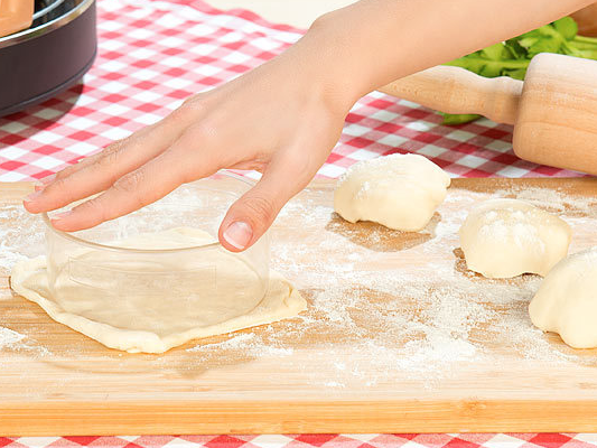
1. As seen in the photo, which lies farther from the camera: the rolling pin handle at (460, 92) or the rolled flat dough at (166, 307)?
The rolling pin handle
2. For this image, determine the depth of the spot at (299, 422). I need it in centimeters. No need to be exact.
71 cm
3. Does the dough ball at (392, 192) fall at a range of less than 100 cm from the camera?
Yes
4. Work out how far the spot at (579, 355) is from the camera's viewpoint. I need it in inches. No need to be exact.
29 in
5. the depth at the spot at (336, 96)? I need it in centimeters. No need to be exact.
76 cm
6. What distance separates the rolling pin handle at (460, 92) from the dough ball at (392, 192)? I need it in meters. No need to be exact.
0.13 m
